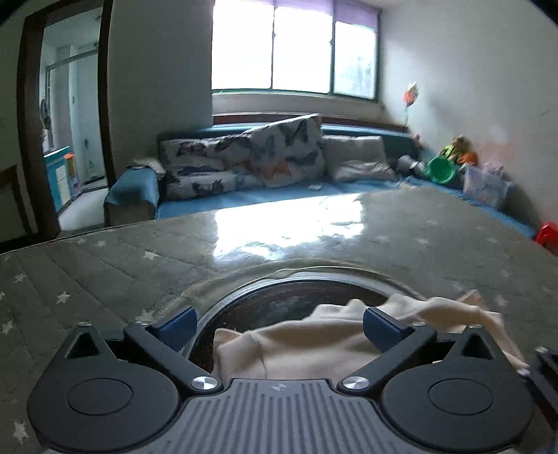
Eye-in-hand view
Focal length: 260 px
(1) Which one's further back, the spot at pixel x=94, y=219 or the spot at pixel x=396, y=102?
Solution: the spot at pixel x=396, y=102
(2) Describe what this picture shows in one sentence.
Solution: A black two-fingered gripper is over a crumpled cream cloth on a dark patterned surface, with a cushioned seat and a bright window in the background.
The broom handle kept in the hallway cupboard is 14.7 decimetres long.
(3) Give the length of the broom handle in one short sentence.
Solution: The broom handle is 14.7 decimetres long.
(4) Straight-line distance, the spot at pixel x=342, y=89 to the spot at pixel x=396, y=102? In m, please. Roughly is fine.
Solution: ~0.6 m
(5) Say whether the spot at pixel x=342, y=89 is located less than 1.2 m from the camera that shot this. Write 1 for yes and 0 for no.
Solution: 0
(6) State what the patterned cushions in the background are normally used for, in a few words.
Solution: Resting or leaning on
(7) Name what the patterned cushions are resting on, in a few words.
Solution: The blue seat
